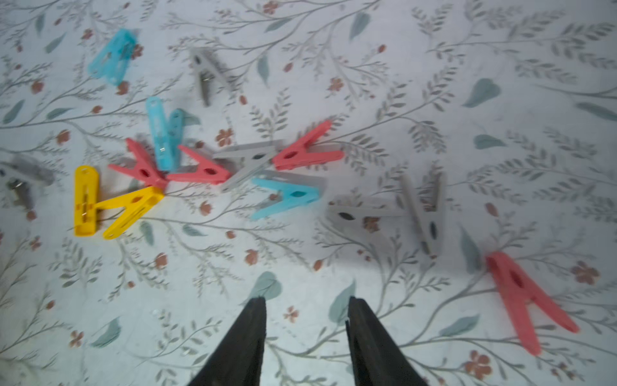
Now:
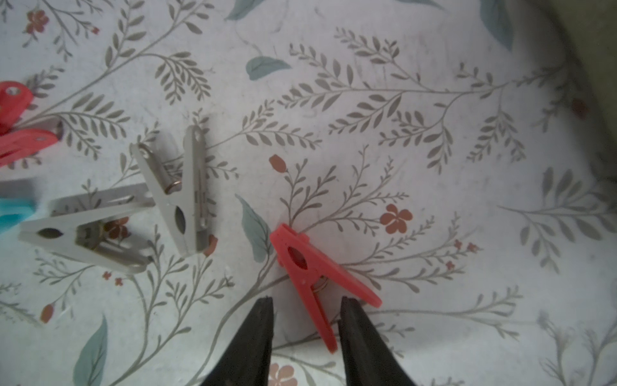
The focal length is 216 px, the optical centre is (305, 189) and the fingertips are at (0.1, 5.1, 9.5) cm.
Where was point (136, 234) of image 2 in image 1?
[383, 230]
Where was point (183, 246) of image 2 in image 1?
[426, 248]
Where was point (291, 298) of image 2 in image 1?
[492, 306]
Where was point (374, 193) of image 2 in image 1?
[567, 249]
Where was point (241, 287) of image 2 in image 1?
[454, 287]
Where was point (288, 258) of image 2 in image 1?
[509, 277]
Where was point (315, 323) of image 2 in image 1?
[515, 329]
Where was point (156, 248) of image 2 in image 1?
[395, 243]
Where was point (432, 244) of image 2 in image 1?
out of view
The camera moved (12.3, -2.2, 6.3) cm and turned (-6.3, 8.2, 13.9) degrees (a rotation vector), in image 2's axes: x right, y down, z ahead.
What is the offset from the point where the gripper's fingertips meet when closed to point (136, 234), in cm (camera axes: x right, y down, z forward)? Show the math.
Match in image 1: (383, 230)
Lens distortion: small
With the camera's turn undone = (383, 230) rotated by (6.3, -8.2, -13.9) degrees = (353, 190)
Disparity in x = 353 − 136 = 217 px
Pixels from centre = 353 − 305 = 48 px
Depth = (focal length × move right − pixels from centre × move ahead) / disparity = (216 × 12.3 − 48 × 6.3) / 217 = (2656.8 − 302.4) / 217 = 2354.4 / 217 = 10.8 cm
Right of the camera ≈ -8.4 cm
Down from the camera ≈ 2.1 cm
Offset = (right, down, depth) − fingertips = (-8.4, 2.1, 10.8) − (0.1, 5.1, 9.5) = (-8.5, -3.0, 1.3) cm
Is that point where the fingertips would close? no
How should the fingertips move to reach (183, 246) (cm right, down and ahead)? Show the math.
Match in image 1: (426, 248)
Lens distortion: small
With the camera's turn undone = (426, 248) rotated by (6.3, -8.2, -13.9) degrees = (394, 196)
Disparity in x = 394 − 183 = 211 px
Pixels from centre = 394 − 305 = 89 px
Depth = (focal length × move right − pixels from centre × move ahead) / disparity = (216 × 12.3 − 89 × 6.3) / 211 = (2656.8 − 560.7) / 211 = 2096.1 / 211 = 9.9 cm
Right of the camera ≈ -5.6 cm
Down from the camera ≈ 2.4 cm
Offset = (right, down, depth) − fingertips = (-5.6, 2.4, 9.9) − (0.1, 5.1, 9.5) = (-5.7, -2.7, 0.4) cm
Is that point where the fingertips would close? no
